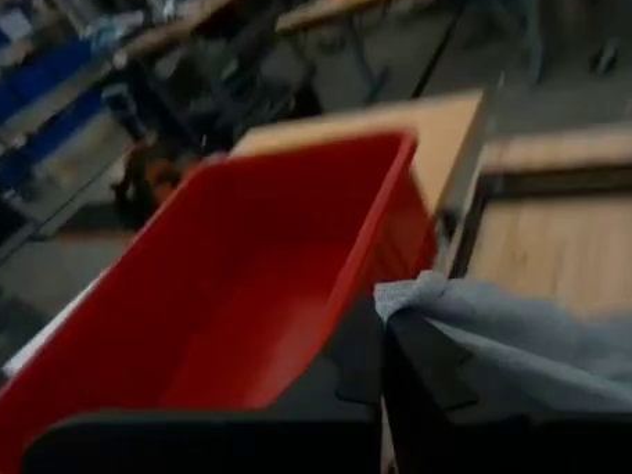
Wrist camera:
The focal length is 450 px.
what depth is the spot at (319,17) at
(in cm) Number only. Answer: 293.4
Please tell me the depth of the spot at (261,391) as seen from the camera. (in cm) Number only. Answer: 65.3
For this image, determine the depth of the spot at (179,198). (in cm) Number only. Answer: 77.6
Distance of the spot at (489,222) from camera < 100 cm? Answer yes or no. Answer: Yes
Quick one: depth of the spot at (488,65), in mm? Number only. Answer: 3017
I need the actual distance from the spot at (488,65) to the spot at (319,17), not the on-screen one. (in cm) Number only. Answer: 119.2
